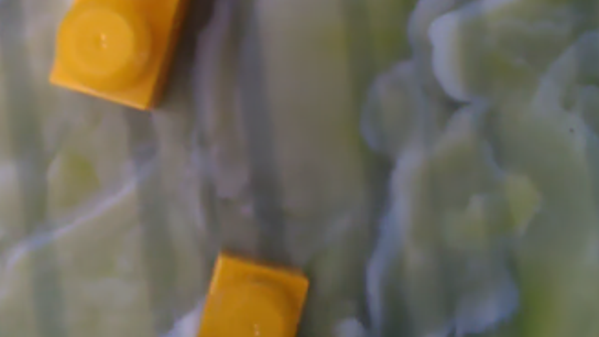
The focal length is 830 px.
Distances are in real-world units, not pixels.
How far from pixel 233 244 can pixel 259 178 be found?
0.97 inches

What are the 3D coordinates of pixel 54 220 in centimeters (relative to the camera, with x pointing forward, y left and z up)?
(28.3, 8.5, -1.8)

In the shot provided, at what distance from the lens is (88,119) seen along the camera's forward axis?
0.928 feet

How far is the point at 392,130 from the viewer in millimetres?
294

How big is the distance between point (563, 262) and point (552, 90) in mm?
61

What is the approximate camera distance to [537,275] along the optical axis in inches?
11.84

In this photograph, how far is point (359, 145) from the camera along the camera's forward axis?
29.3 centimetres

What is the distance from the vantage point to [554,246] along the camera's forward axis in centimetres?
30.1

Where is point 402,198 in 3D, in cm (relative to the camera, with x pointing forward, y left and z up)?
(29.5, -3.6, -1.1)

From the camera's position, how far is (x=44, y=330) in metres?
0.285

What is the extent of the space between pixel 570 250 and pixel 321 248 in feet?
0.290

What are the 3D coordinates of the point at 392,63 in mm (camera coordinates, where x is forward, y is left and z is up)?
(292, -33, 37)

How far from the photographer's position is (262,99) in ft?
0.947

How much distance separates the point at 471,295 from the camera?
0.299 metres

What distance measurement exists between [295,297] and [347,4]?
4.05 inches

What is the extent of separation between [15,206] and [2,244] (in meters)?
0.014

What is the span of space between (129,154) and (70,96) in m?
0.029

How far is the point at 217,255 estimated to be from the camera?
0.950 feet
